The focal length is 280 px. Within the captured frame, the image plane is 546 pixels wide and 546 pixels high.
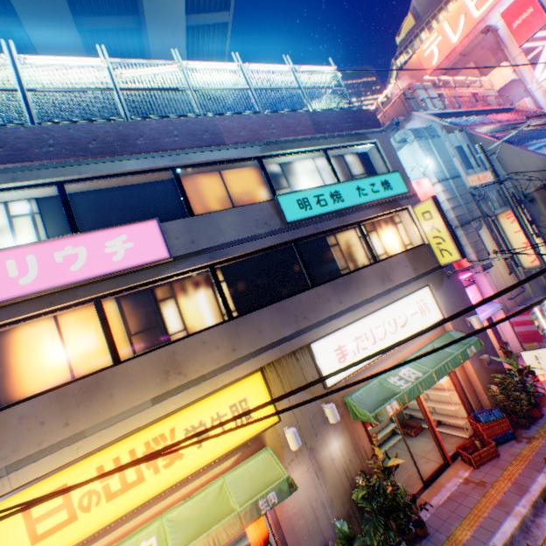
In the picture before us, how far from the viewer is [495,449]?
841 centimetres

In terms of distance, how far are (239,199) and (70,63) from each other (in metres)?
5.72

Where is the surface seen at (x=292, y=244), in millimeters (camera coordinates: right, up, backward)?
(609, 887, -8728)

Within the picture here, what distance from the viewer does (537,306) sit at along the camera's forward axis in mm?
13741

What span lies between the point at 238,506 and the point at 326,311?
5.01 meters

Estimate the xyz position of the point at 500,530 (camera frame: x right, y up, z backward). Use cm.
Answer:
(518, -588, -634)

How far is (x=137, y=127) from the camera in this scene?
7739 mm

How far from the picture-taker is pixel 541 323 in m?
13.7

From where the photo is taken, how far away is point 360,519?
23.8 ft

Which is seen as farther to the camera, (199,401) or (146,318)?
(146,318)

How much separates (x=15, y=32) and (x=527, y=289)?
1193 inches

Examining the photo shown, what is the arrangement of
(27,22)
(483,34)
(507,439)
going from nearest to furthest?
1. (507,439)
2. (27,22)
3. (483,34)

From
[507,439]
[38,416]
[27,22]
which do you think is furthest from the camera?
[27,22]

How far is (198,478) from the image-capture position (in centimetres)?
624

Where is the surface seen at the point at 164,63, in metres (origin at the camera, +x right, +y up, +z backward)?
(-3.40, 6.54, -8.79)

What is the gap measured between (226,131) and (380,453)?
10.5 meters

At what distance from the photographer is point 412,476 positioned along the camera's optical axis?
8.97m

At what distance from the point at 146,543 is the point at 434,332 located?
9914 mm

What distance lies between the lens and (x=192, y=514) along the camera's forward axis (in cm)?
568

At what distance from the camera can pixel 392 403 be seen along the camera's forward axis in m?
7.41

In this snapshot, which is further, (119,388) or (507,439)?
(507,439)

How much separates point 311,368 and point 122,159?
24.9 feet

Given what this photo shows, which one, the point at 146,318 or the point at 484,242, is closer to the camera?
the point at 146,318
